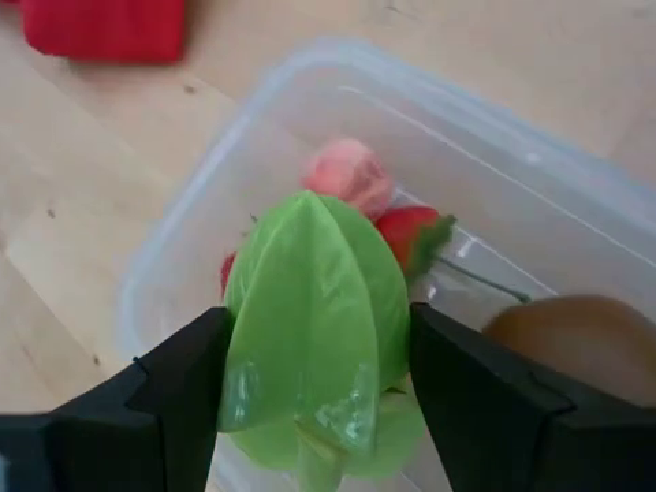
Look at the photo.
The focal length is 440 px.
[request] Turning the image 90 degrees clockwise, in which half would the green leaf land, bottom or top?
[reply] bottom
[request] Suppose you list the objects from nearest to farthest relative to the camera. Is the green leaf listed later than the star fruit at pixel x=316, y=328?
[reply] yes
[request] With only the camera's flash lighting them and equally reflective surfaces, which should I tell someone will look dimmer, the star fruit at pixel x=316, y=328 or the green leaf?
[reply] the green leaf
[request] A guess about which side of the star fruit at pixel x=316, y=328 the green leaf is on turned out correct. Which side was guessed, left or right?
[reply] right
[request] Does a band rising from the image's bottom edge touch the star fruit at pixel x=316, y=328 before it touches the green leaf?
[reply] yes
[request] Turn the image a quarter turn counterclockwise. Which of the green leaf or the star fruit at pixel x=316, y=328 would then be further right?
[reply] the star fruit
